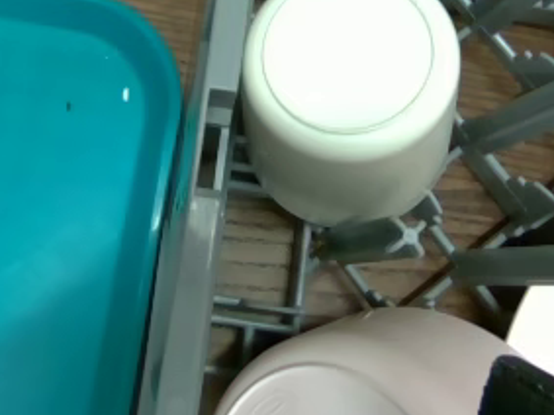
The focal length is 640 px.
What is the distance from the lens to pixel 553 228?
0.888 ft

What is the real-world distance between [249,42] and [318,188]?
1.83 inches

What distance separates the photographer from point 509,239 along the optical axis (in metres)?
0.278

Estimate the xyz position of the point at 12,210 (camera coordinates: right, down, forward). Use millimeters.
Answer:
(-110, 2, 251)

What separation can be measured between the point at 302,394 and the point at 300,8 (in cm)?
10.4

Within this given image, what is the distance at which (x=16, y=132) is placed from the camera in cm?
25.5

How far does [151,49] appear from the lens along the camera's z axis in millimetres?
257

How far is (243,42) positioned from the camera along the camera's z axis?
0.172 m

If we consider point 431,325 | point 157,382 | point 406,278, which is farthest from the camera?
point 406,278

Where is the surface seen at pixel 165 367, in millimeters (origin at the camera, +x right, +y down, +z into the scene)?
(-28, 39, 158)

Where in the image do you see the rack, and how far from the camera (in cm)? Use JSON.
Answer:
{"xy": [208, 200], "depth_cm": 16.5}

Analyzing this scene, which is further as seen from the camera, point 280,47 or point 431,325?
point 431,325

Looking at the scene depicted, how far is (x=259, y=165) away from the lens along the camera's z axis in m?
0.194

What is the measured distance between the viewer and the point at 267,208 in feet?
0.867

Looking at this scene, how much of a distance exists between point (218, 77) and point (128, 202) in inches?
4.21

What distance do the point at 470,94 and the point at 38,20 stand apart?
0.191m

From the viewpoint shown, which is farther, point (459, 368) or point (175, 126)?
point (175, 126)

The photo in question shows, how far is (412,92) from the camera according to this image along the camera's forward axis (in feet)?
0.547
